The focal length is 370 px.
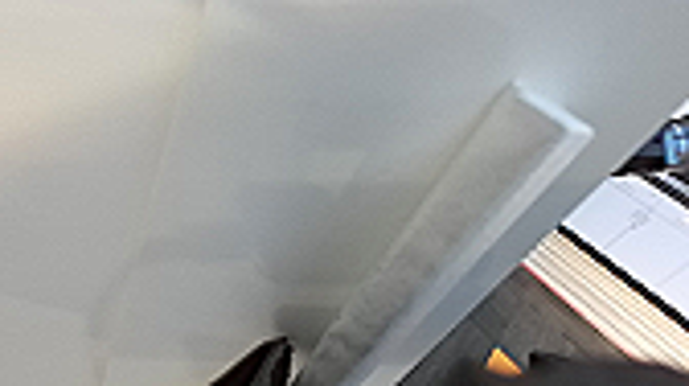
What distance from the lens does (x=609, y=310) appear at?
280.1 centimetres

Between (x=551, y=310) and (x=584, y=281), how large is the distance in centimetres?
86.3

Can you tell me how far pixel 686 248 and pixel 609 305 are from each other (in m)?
0.81

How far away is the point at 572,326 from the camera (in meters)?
2.36

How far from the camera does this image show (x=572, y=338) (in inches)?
88.12

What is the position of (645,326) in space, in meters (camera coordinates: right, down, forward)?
(2.363, 0.950, 2.818)

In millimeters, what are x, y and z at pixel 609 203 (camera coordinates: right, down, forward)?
(2467, 0, 3350)

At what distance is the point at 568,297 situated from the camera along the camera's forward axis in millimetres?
2667

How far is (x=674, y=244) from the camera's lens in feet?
9.75

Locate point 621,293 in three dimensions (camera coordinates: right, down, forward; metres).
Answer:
(2.386, 0.765, 3.096)

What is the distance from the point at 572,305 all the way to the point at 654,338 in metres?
0.78

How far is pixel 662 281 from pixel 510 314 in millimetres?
1944

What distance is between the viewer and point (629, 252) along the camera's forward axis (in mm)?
3218

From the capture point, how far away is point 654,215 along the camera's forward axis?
3.09 metres

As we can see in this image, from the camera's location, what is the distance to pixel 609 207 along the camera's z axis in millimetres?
3348

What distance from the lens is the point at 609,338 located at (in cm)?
247.9
